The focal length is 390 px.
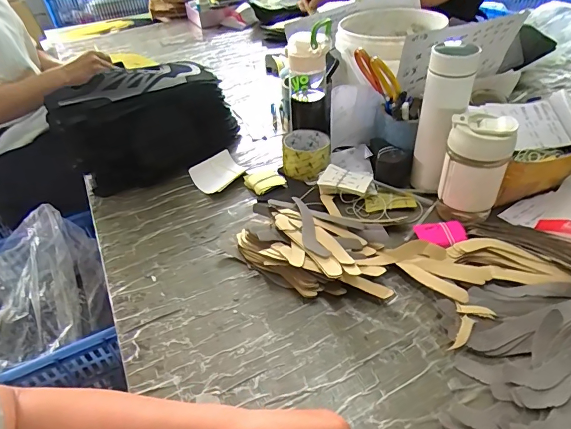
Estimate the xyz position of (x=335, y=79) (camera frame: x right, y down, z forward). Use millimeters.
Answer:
(101, -273, 786)

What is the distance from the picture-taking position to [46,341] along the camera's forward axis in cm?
74.9

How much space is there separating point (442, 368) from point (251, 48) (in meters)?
1.120

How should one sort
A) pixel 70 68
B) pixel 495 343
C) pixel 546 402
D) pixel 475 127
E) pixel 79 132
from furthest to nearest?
pixel 70 68 → pixel 79 132 → pixel 475 127 → pixel 495 343 → pixel 546 402

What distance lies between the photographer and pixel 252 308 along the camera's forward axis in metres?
0.498

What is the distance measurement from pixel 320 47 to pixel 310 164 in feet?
0.621

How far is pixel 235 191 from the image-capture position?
683 millimetres

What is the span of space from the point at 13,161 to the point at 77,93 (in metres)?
0.460

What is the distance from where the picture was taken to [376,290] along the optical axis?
0.484m

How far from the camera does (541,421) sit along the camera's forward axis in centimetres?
36.3

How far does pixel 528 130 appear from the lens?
634 mm

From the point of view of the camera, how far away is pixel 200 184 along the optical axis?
28.07 inches

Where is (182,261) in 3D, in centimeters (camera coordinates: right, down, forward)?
(-15.0, 6.8, 56.9)

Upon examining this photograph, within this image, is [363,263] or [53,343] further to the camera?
[53,343]

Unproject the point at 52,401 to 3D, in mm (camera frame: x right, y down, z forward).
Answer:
(-196, 157, 327)

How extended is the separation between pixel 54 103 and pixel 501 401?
809 millimetres

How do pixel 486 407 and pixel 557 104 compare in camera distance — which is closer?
pixel 486 407

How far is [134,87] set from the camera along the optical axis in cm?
68.5

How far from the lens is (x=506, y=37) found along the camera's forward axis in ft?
2.497

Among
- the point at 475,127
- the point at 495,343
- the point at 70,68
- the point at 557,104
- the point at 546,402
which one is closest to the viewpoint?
the point at 546,402

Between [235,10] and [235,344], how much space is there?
1.277m

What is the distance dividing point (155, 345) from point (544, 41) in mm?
1057
